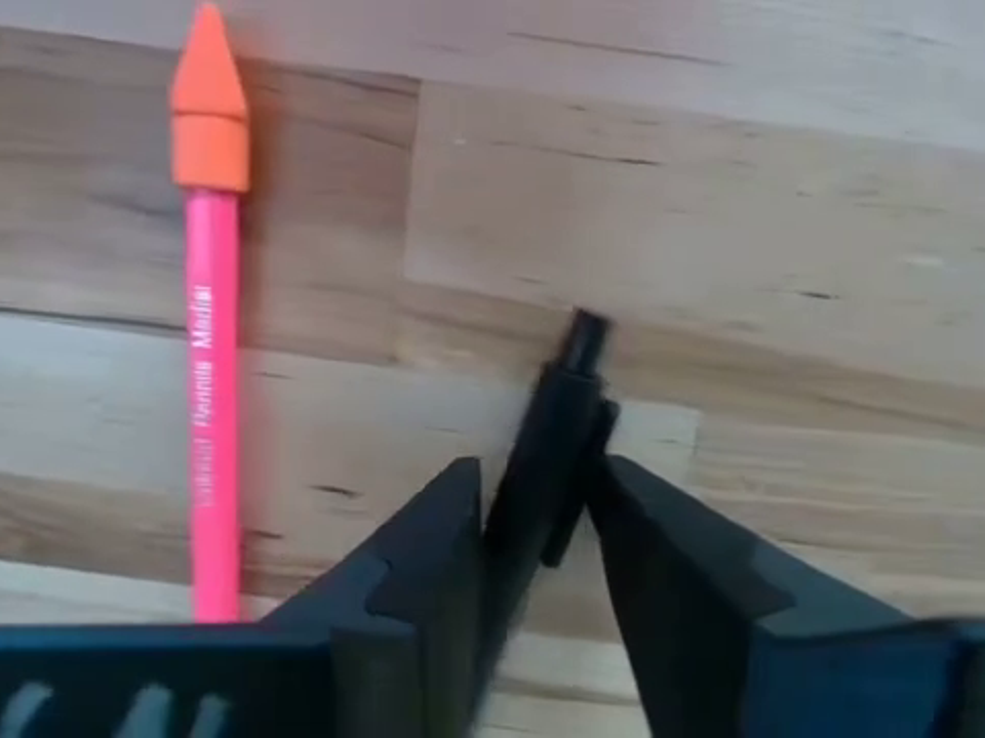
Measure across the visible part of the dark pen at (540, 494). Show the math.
Actual span ≈ 6.1 cm
Edges: (478, 669), (603, 318)
Span in pixels = √((603 - 478)² + (669 - 318)²) = 373 px
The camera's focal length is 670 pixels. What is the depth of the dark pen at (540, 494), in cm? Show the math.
Distance from the camera = focal length · actual span / span in pixels = 670 · 6.1 / 373 = 11.0 cm
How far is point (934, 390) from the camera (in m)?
0.10
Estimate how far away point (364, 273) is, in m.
0.10
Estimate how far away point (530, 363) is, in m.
0.10
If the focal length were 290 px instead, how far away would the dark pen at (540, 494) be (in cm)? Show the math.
Distance from the camera = focal length · actual span / span in pixels = 290 · 6.1 / 373 = 4.7 cm
